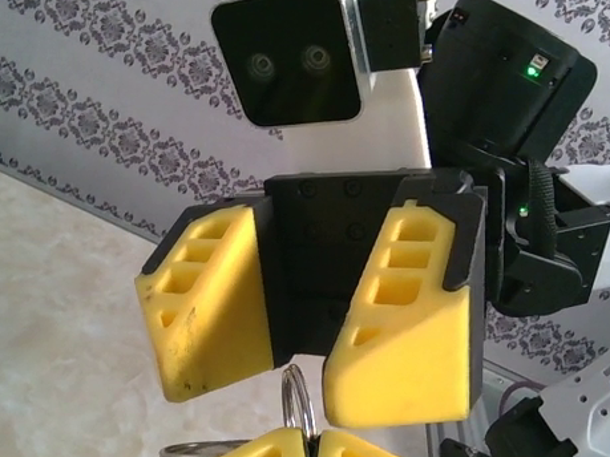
The range from the camera to pixel (246, 246) is 6.4 inches.
Depth-wise, pixel (32, 318) exceeds pixel (267, 279) by 12.3 inches.
Comparing pixel (154, 429) and pixel (560, 203), the smaller distance from the camera belongs to pixel (560, 203).
Between pixel (298, 187) and pixel (218, 251), the greater distance from the camera belongs to pixel (298, 187).
The estimated distance from pixel (298, 187) to pixel (267, 279) is 1.3 inches.
